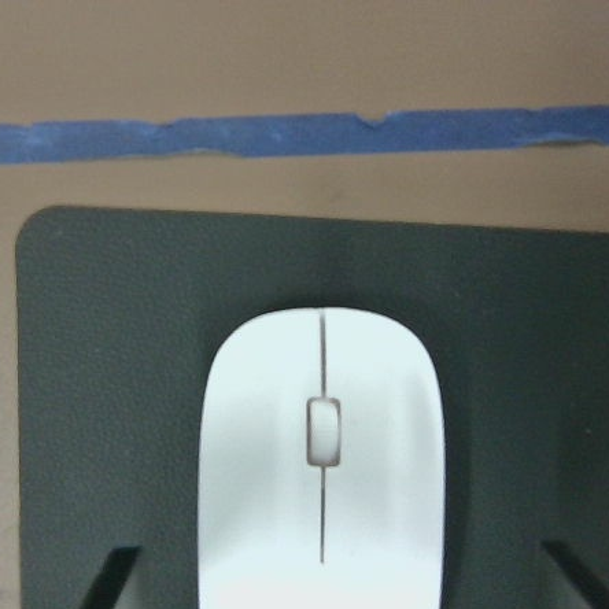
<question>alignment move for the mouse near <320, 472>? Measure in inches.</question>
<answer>left by 0.2, up by 1.0</answer>
